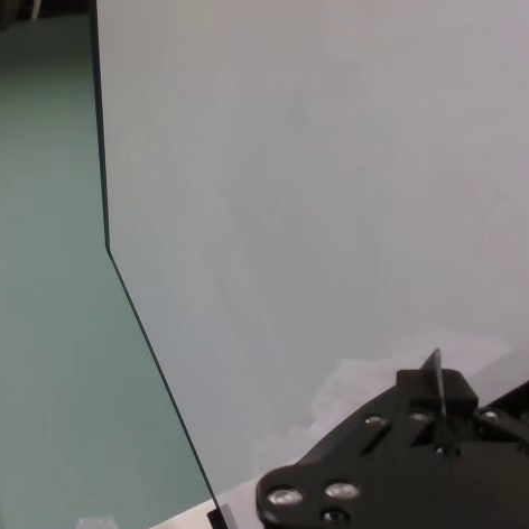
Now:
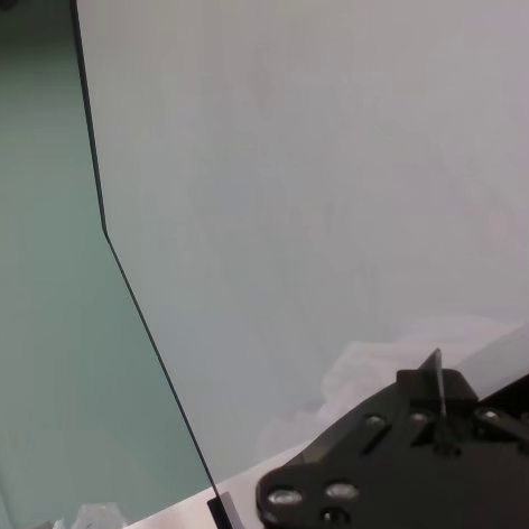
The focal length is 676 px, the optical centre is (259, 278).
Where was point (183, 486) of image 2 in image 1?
[174, 503]
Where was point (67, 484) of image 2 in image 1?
[60, 501]
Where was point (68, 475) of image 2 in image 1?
[61, 492]
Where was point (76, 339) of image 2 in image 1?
[69, 356]
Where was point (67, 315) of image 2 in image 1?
[61, 333]
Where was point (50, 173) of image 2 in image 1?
[45, 193]
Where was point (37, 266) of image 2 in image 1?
[31, 284]
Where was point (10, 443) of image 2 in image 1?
[3, 460]
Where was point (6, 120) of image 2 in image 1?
[1, 141]
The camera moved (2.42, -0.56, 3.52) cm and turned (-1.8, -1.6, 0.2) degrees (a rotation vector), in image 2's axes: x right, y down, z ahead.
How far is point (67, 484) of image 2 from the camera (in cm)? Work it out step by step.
In image 1: (60, 501)
Lens distortion: small
Corrected for the turn = (60, 501) rotated by (1.8, 1.6, -0.2) degrees = (83, 477)
Shift in x = 83 - 67 = 16 px
Pixels from centre = 83 - 259 = -176 px
Depth = (focal length · move right - pixels from centre · move ahead) / shift = (676 · 2.42 - (-176) · 3.52) / 16 = (1635.92 - (-619.52)) / 16 = 2255.44 / 16 = 141.0 cm
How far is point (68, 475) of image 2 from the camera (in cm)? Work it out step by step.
In image 1: (61, 492)
Lens distortion: small
Corrected for the turn = (61, 492) rotated by (1.8, 1.6, -0.2) degrees = (84, 468)
Shift in x = 84 - 68 = 16 px
Pixels from centre = 84 - 259 = -175 px
Depth = (focal length · move right - pixels from centre · move ahead) / shift = (676 · 2.42 - (-175) · 3.52) / 16 = (1635.92 - (-616)) / 16 = 2251.92 / 16 = 140.7 cm
